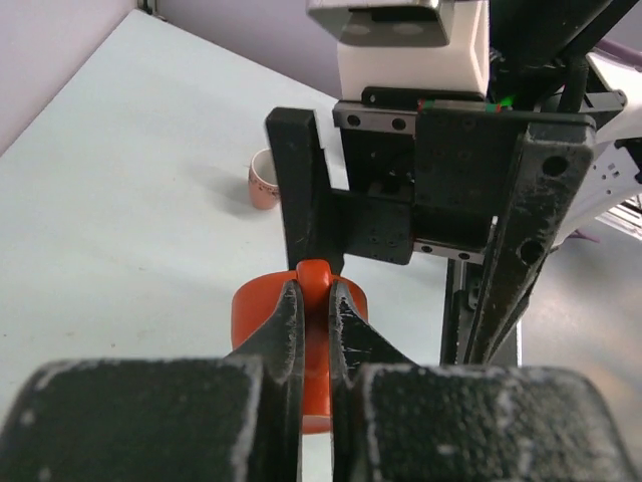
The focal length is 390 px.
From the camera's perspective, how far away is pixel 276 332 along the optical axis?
0.10 meters

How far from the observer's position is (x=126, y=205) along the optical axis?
1.861ft

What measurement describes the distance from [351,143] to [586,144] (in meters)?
0.10

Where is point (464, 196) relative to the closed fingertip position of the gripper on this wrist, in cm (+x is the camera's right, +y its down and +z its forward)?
(6.6, -3.9, 2.8)

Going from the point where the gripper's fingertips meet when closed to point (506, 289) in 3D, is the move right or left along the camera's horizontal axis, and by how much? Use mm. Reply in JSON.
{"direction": "right", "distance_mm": 78}

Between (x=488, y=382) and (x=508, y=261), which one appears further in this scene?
(x=508, y=261)

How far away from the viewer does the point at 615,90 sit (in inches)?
10.44

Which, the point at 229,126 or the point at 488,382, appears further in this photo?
the point at 229,126

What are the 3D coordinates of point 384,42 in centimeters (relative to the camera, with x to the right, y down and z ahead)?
(2.4, -7.9, 15.3)

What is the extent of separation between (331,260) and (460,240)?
7.4 centimetres

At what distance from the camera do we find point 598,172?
454mm

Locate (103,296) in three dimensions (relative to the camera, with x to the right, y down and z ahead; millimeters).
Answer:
(-287, 68, 505)

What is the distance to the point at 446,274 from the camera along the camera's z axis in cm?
70.5

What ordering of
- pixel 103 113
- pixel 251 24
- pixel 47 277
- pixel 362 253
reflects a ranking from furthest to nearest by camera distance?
1. pixel 251 24
2. pixel 103 113
3. pixel 47 277
4. pixel 362 253

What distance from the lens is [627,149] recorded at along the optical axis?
422 millimetres

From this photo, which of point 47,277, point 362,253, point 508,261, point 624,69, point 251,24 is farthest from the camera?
point 251,24

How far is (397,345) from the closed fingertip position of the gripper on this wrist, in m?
0.50

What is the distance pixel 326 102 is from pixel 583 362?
0.69m

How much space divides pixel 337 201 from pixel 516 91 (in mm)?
126

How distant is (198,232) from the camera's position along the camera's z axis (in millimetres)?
585

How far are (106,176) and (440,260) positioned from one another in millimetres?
568

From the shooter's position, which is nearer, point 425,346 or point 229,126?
point 425,346

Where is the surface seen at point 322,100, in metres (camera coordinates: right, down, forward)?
(-0.004, -0.290, 0.792)

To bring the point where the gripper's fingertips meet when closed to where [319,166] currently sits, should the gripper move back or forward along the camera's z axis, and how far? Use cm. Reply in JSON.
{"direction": "forward", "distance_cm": 3.8}

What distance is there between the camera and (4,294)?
471 millimetres

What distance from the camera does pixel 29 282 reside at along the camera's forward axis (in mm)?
485

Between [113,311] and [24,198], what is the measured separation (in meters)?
0.20
